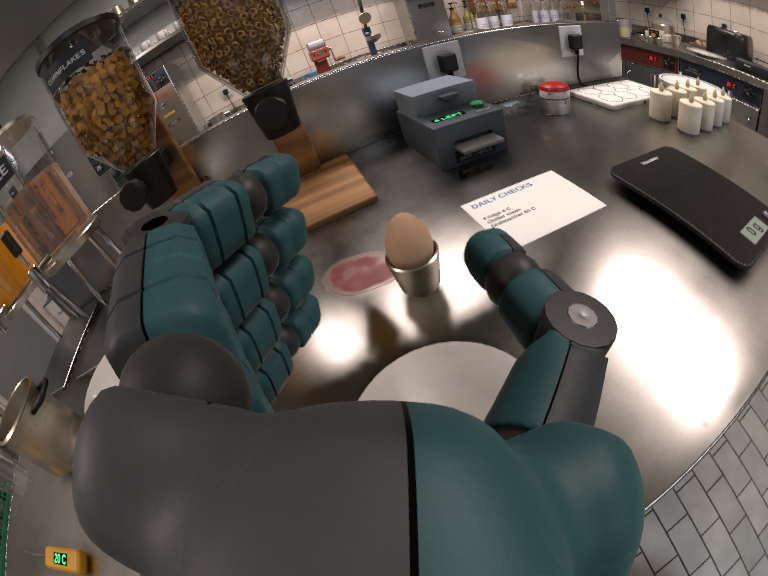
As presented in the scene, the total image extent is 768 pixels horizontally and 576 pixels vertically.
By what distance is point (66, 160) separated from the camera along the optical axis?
5.175 feet

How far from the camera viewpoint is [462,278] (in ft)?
1.017

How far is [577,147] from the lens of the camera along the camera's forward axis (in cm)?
42.2

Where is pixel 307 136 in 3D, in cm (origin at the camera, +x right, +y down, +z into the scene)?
(-13.6, -27.0, 53.8)

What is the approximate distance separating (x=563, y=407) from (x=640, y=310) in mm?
222

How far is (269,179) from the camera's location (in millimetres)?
125

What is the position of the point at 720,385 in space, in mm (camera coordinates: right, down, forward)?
(257, 74, 151)

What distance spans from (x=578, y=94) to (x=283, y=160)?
0.730m

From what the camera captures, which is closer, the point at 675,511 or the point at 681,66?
the point at 675,511

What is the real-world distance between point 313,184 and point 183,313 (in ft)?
1.725

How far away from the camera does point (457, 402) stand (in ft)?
0.724

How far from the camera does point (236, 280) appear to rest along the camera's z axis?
0.383ft

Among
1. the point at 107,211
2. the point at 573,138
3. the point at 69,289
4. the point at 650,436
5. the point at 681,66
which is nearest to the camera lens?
the point at 650,436

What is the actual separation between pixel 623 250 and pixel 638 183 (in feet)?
0.377

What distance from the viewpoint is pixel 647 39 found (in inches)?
43.24

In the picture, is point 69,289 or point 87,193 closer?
point 69,289

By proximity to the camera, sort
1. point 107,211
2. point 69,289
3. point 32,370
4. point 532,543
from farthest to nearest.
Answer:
point 32,370
point 69,289
point 107,211
point 532,543

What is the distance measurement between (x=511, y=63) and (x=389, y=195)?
0.474 m

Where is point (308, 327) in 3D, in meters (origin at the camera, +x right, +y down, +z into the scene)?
(-0.043, 0.023, 0.186)

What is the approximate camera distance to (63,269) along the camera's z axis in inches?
21.09

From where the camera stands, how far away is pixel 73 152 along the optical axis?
1.574 m

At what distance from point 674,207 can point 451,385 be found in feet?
1.039

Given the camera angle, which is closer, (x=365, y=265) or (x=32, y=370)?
(x=365, y=265)
